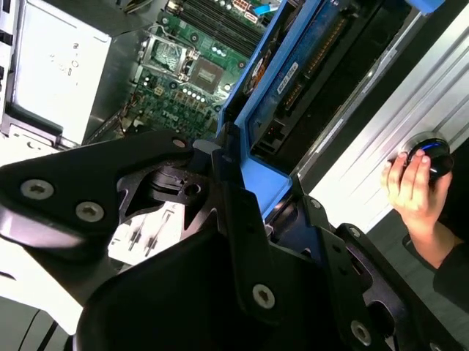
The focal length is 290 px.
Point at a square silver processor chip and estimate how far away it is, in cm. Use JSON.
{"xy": [207, 74], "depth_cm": 42.1}
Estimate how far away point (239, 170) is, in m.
0.115
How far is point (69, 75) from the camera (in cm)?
29.0
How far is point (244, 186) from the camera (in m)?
0.106
